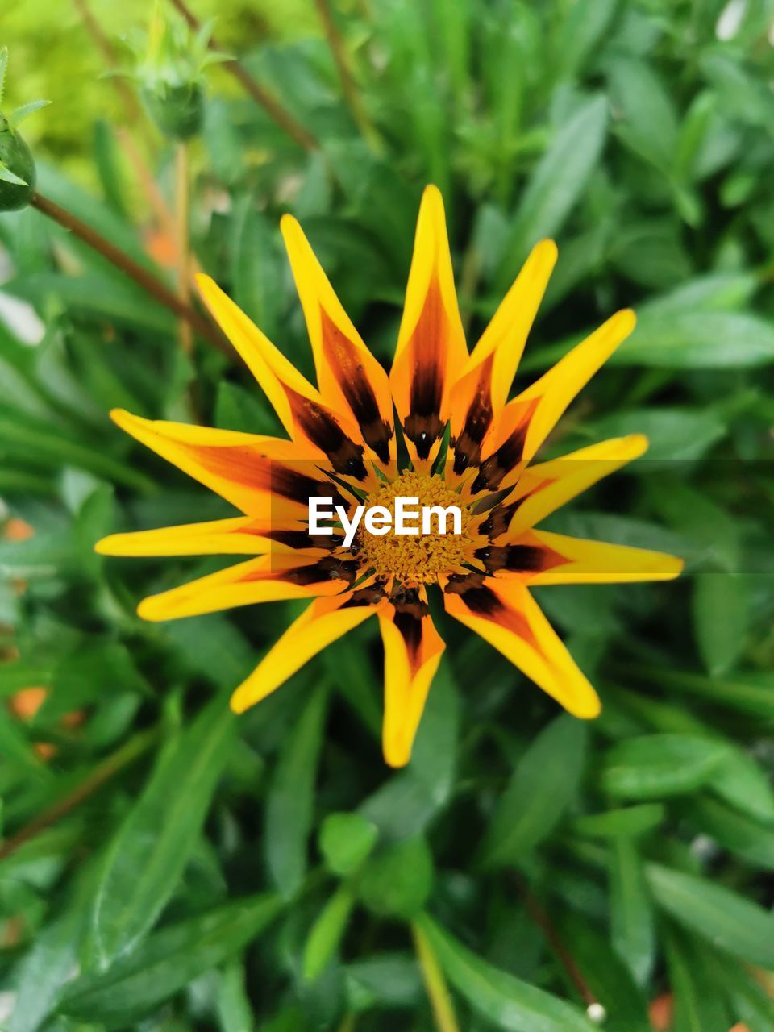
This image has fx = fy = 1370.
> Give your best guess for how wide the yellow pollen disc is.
16 mm
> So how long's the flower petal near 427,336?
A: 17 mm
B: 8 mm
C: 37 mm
C
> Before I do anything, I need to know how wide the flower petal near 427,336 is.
9 mm
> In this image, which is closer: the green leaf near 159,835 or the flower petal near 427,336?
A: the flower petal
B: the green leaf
A
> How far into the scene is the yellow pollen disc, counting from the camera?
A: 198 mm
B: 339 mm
A
